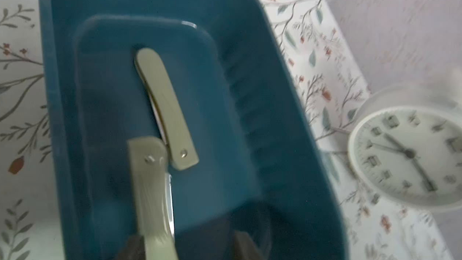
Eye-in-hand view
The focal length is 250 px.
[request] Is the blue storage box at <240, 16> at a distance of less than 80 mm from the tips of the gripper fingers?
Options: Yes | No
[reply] No
